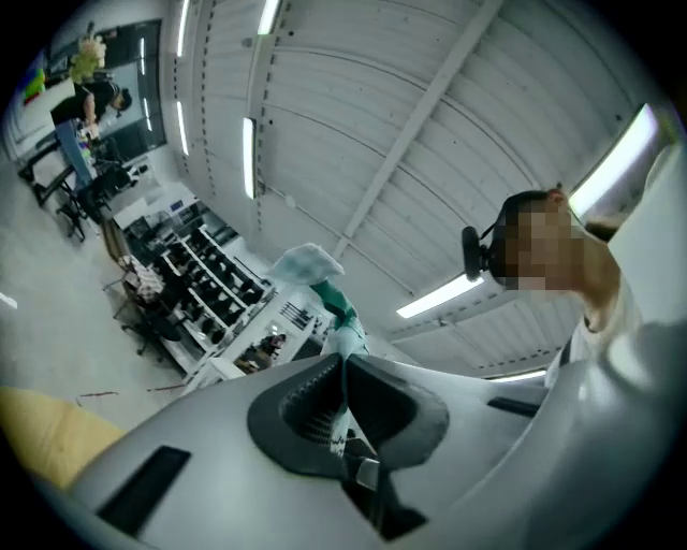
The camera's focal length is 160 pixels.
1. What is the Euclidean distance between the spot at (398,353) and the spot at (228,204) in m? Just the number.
5.79
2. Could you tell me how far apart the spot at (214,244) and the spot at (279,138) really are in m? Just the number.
2.13
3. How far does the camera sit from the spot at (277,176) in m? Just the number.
2.21
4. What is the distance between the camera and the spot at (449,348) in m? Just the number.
2.92
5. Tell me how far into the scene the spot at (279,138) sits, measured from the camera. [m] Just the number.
1.72
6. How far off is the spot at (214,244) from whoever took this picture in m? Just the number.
2.51
